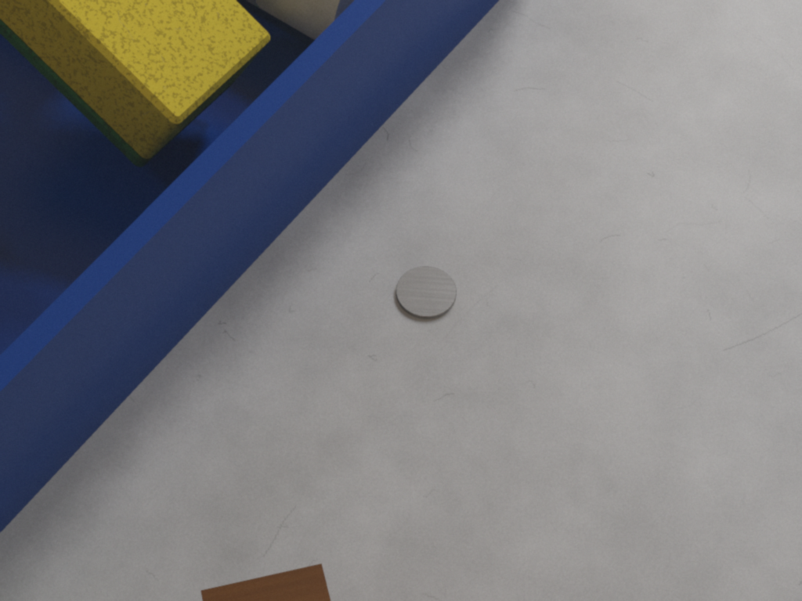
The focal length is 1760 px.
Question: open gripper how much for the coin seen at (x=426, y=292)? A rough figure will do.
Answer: Looks like 0.02 meters.

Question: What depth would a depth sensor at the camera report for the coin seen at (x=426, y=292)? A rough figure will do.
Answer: The camera is 0.67 meters from the coin seen at (x=426, y=292).

